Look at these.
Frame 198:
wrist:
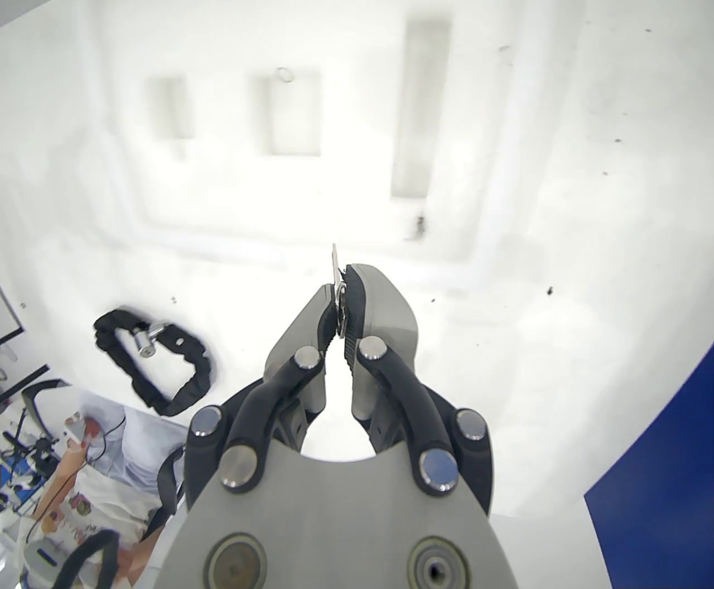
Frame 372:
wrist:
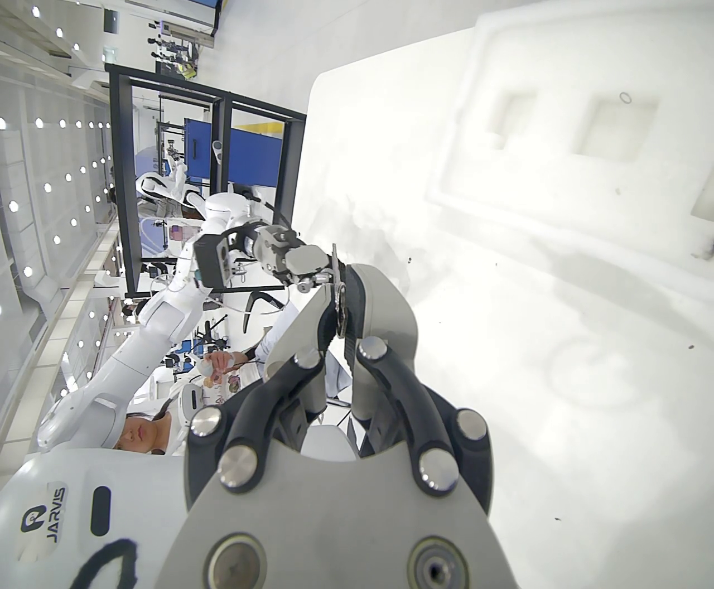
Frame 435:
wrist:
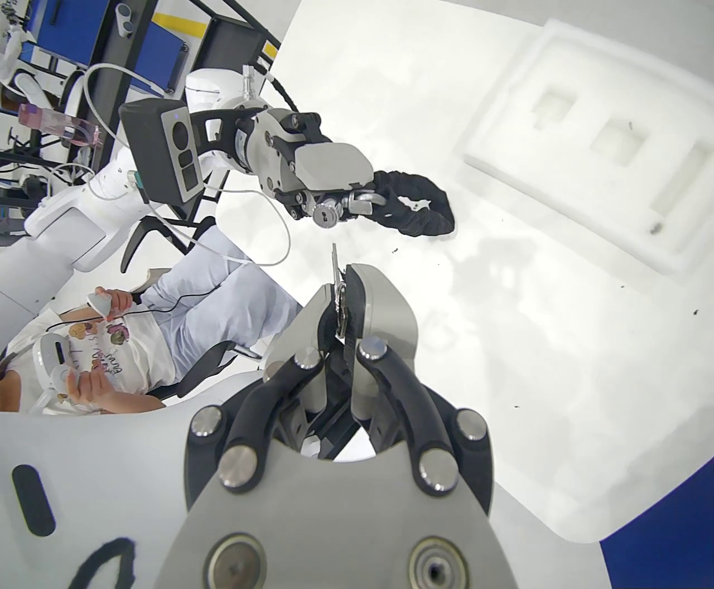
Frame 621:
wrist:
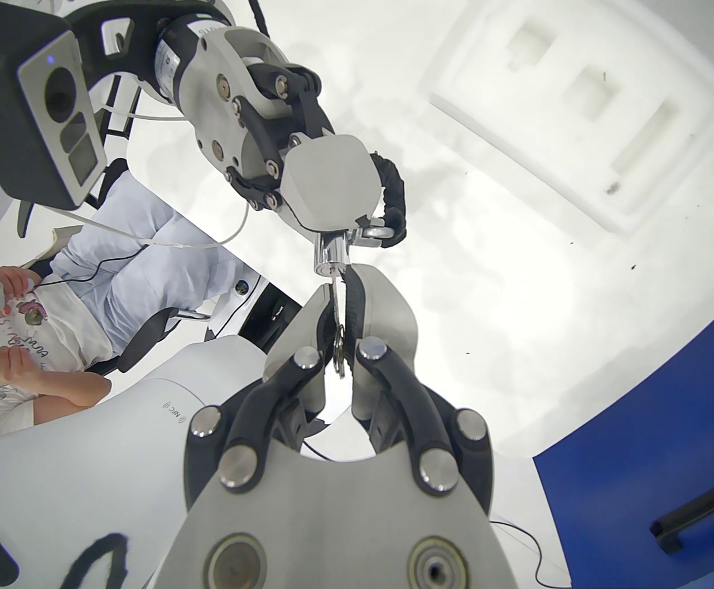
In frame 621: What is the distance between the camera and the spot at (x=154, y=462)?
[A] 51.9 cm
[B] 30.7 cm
[B]
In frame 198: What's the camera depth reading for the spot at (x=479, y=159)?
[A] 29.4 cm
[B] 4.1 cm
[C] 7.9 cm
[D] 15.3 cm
[D]
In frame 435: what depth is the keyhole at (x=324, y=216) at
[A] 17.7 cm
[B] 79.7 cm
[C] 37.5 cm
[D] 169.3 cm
[A]
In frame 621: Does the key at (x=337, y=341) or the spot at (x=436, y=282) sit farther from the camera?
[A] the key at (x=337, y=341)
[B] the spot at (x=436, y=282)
[B]
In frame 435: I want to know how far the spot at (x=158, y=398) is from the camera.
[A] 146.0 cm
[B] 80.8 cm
[B]
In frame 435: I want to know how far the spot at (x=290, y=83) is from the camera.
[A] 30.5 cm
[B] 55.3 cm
[B]
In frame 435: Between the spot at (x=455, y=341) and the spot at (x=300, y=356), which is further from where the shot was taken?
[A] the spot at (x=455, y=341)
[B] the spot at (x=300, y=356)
[A]
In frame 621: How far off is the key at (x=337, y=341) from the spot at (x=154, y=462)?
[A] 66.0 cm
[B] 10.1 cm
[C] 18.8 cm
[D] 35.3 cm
[D]
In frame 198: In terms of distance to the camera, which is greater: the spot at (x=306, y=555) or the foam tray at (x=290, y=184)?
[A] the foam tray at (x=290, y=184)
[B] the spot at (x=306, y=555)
[A]
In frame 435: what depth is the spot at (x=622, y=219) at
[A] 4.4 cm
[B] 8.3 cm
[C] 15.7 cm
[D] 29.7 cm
[D]
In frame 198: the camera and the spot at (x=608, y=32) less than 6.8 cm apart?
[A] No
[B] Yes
[A]
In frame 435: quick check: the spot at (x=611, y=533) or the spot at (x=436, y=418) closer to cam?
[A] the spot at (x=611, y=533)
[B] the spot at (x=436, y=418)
[B]
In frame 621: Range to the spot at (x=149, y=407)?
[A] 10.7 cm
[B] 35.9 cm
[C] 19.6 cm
[B]
